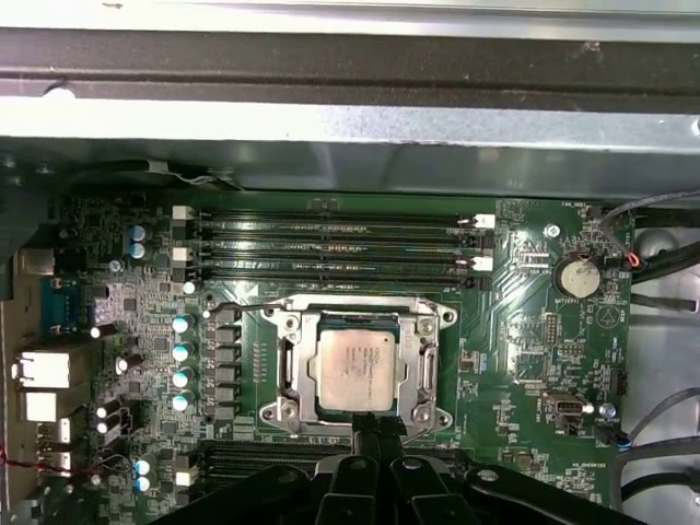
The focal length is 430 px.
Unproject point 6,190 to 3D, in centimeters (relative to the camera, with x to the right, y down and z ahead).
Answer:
(-12.9, -2.9, 16.0)

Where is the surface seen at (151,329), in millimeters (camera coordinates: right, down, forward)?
(-105, 33, 228)

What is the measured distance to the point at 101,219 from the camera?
0.225 meters

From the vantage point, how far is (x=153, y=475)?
0.231 meters

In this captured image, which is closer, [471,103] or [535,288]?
[471,103]

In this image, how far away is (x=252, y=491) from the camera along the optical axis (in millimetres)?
97

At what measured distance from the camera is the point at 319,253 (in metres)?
0.223

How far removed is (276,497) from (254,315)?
0.451 feet

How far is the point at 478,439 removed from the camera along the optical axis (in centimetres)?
22.9

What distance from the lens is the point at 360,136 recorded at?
0.251 feet

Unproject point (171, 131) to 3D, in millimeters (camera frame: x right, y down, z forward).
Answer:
(-32, -24, 77)

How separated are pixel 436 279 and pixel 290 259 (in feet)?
0.250

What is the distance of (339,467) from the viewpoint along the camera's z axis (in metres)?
0.107

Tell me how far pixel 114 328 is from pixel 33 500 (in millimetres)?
88

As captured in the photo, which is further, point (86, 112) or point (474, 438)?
point (474, 438)

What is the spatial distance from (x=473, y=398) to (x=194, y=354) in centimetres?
15.0

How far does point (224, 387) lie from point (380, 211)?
12.1 cm

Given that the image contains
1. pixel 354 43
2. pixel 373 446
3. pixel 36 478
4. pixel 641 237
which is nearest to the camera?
pixel 354 43

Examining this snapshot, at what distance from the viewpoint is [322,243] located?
223 mm

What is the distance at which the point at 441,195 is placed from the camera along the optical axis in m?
0.213

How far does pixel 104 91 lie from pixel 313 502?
0.097 m

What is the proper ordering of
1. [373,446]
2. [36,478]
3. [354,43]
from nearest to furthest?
[354,43]
[373,446]
[36,478]

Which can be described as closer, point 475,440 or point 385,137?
point 385,137
